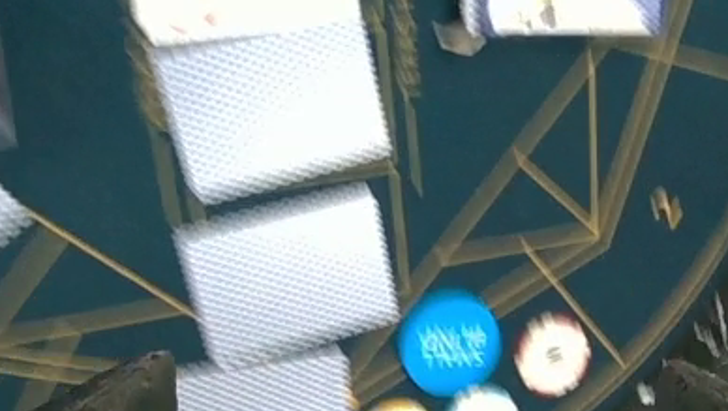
1. I'd like the distance from the camera to the spot at pixel (637, 357). Tell me briefly.
428 millimeters or so.
2. Let me know the depth of the spot at pixel (683, 293). Tell me briefly.
About 427 millimeters from the camera.
3. quick q: the spot at pixel (207, 274) under 700 millimeters from the cam? Yes or no?
yes
4. By how much does the camera's distance to the spot at pixel (518, 393) exceed its distance to the spot at pixel (214, 149)? Tell me briefly.
The gap is 61 millimeters.
